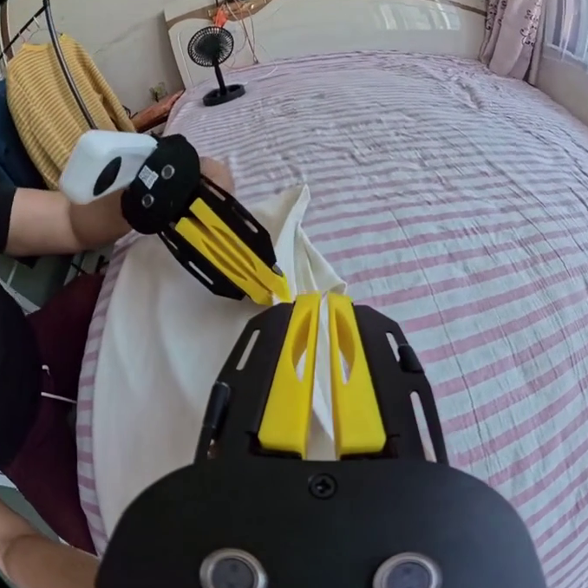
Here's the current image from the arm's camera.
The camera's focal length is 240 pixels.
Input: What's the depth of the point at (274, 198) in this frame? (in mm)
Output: approximately 405 millimeters
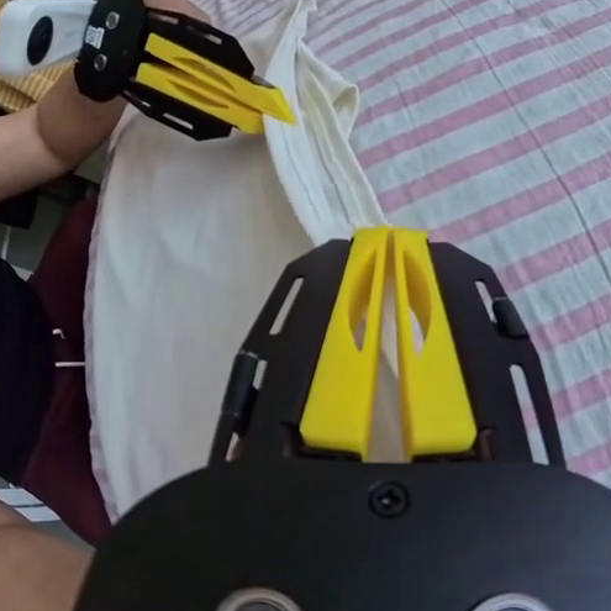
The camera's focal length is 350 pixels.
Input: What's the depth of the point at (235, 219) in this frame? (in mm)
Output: approximately 297 millimeters
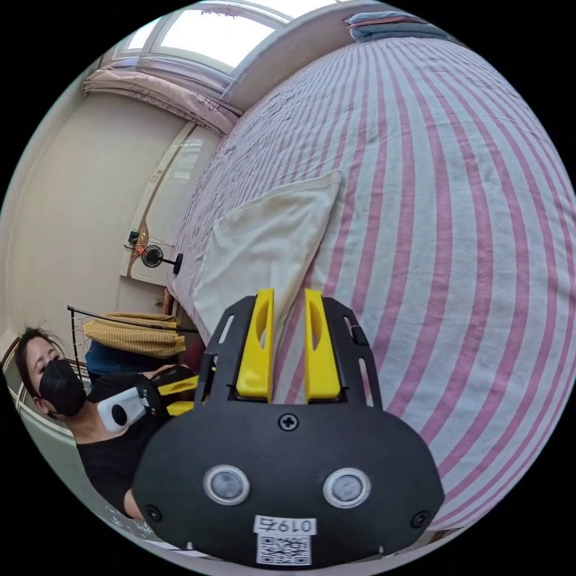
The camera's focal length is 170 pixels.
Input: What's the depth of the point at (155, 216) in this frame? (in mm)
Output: approximately 1443 millimeters
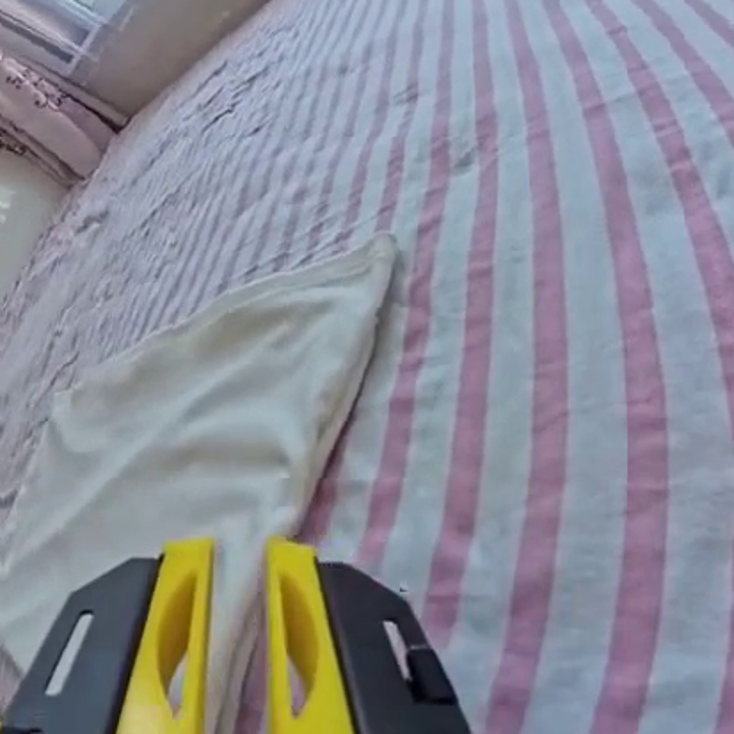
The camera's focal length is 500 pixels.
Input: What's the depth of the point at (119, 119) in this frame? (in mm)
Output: approximately 2237 millimeters
